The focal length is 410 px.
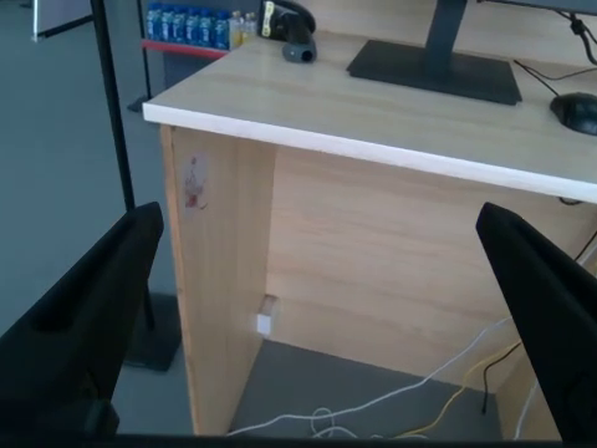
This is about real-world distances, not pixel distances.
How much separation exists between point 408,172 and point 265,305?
550 millimetres

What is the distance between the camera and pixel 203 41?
5.491 ft

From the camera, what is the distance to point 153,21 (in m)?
1.611

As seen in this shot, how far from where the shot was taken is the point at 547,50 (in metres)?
0.729

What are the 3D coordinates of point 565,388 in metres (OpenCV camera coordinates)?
(0.058, 0.036, 0.090)

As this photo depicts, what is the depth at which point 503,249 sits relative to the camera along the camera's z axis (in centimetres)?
11.8

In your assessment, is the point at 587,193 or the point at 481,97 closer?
the point at 587,193

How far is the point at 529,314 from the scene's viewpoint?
105 millimetres

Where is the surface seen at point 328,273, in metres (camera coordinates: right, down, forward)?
(0.080, 0.134, 1.100)

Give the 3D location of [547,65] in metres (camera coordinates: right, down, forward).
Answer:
(0.426, -0.271, 0.713)

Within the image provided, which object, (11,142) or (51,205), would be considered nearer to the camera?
(51,205)

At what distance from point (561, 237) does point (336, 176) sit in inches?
20.05

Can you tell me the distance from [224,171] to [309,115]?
0.765ft

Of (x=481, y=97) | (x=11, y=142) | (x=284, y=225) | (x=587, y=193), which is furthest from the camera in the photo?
(x=11, y=142)

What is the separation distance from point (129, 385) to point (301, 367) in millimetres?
501

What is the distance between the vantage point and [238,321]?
3.039ft

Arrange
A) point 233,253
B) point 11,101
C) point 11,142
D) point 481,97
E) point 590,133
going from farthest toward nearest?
point 11,101 > point 11,142 > point 233,253 > point 481,97 > point 590,133

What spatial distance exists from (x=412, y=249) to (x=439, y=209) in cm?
12.8

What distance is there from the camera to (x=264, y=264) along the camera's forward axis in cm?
107.2

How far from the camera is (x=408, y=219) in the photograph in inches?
37.76

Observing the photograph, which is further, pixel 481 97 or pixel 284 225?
pixel 284 225

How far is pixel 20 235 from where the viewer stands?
1.639 meters

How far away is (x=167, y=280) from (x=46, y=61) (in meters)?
2.188
